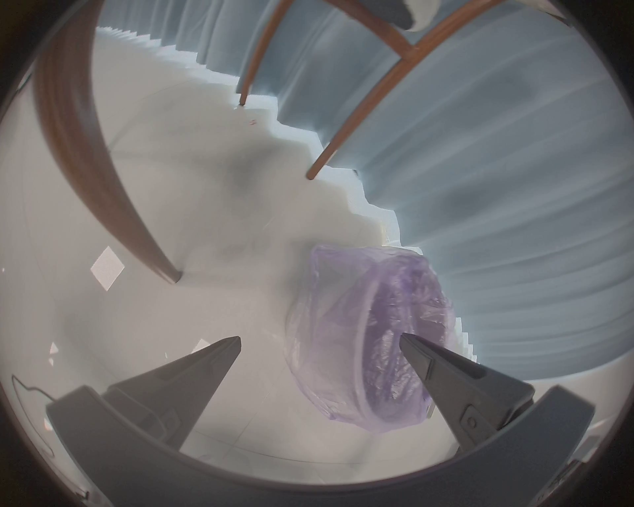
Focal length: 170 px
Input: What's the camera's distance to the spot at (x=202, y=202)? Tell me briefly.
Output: 0.305 meters or so.
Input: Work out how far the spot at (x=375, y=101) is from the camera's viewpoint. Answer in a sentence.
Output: Its depth is about 0.236 meters.
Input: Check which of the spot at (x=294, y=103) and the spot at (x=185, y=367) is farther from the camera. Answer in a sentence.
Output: The more distant is the spot at (x=294, y=103).
